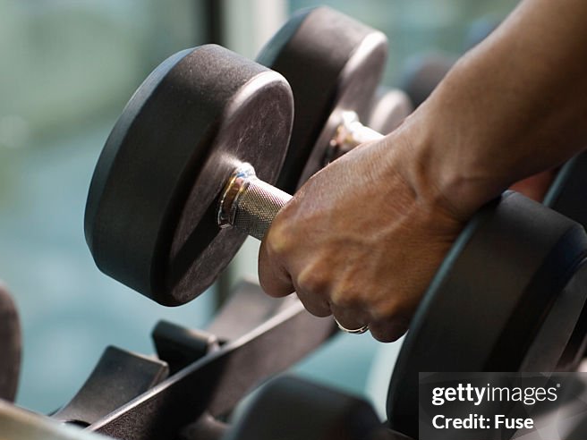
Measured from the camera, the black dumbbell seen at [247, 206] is 39 inches away.
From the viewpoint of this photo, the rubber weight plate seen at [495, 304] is 35 inches away.
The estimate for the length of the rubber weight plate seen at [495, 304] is 6 inches.
